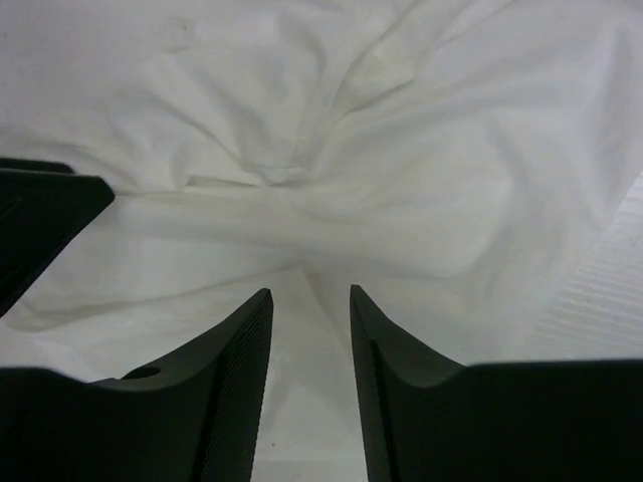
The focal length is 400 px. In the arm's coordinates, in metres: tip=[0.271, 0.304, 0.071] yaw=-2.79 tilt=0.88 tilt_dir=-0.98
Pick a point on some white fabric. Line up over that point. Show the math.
White fabric: at (432, 153)
Where the gripper would land: (341, 280)
Gap right in the image ≈ 0.044 m
Gap up in the image ≈ 0.059 m
Image right, in the arm's axes = (cos(yaw), sin(yaw)) = (cos(-2.79), sin(-2.79)) = (-0.939, -0.344)
Image up, in the arm's axes = (-sin(yaw), cos(yaw)) = (0.344, -0.939)
Move = gap right × image right + gap up × image up = 0.044 × (-0.939, -0.344) + 0.059 × (0.344, -0.939) = (-0.021, -0.071) m
Goal = tip + move = (0.271, 0.304) + (-0.021, -0.071) = (0.250, 0.233) m
Distance to move = √((-0.021)² + (-0.071)²) = 0.074 m
Lined up before moving (within 0.02 m)? 0.074 ≥ 0.02, so no
